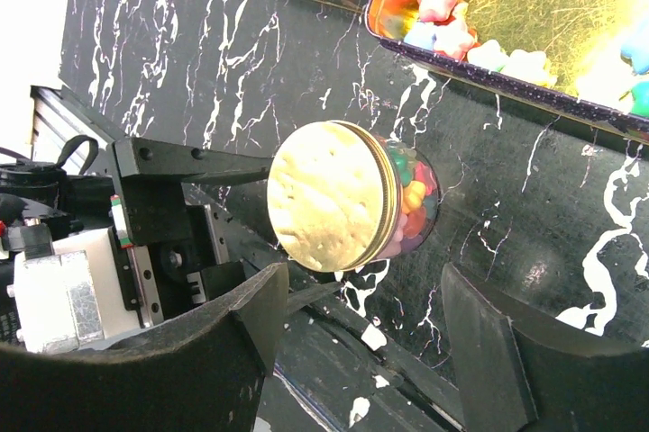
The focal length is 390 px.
In the pointing direction, the distance still to close between the jaws and the jar at pixel (353, 191) is 5.9 centimetres.
In the pointing direction, the distance still to close between the jaws and the pastel tray at pixel (574, 29) is 12.1 centimetres.
Lining my fingers up with the pastel tray at pixel (574, 29) takes a sideways move of 10.9 centimetres right.
With respect to the gripper tips, the lateral displacement of the jar at pixel (353, 191) is 0.5 centimetres left.
